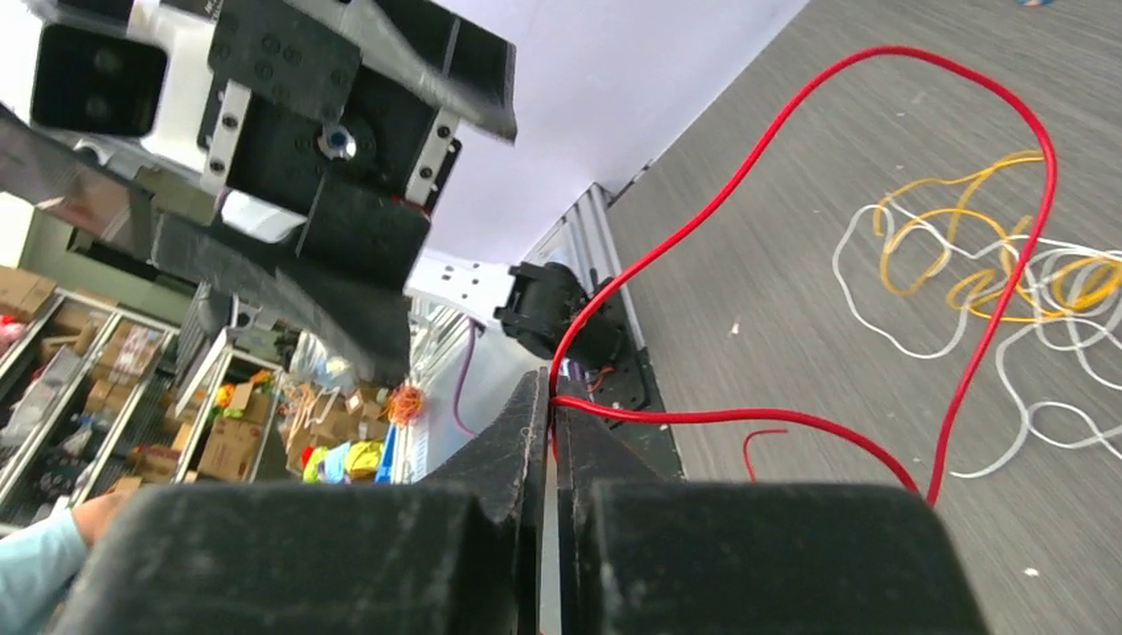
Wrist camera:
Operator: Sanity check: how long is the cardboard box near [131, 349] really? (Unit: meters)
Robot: 0.384
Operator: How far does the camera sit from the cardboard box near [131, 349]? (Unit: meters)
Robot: 3.585
